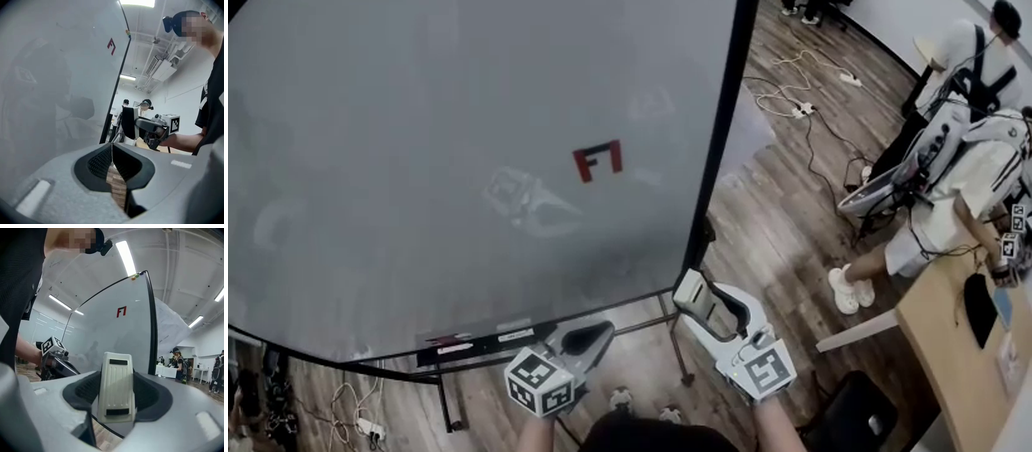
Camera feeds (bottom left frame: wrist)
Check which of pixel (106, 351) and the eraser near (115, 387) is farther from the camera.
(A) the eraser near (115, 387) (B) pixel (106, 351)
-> B
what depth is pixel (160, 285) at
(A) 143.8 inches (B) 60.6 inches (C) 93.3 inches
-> B
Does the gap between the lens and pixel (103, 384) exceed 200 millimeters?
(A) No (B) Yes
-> A
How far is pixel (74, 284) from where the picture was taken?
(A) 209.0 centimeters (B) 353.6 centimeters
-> A
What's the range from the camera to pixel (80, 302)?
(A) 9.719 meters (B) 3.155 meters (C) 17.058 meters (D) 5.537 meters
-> B
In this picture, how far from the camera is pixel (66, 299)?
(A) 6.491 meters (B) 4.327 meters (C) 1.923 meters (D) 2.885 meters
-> D
